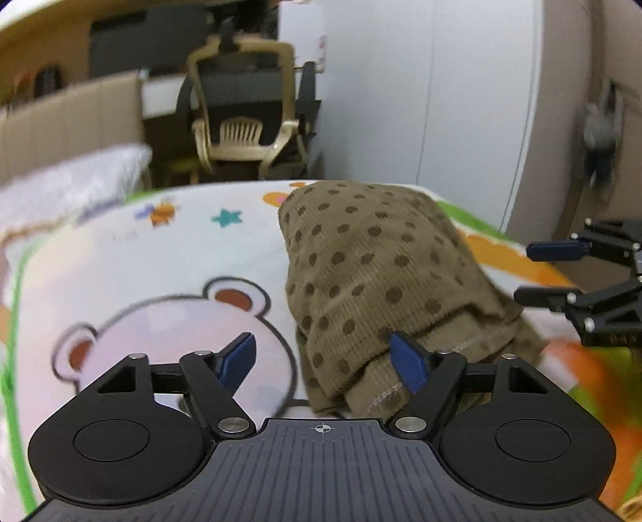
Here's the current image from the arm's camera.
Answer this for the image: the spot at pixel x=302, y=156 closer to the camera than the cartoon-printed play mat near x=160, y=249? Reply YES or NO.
NO.
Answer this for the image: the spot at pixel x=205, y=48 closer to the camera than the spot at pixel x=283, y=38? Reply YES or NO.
YES.
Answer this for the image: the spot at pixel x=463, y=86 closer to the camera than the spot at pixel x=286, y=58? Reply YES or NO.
YES.
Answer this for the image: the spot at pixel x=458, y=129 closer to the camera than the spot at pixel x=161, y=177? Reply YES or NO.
YES.
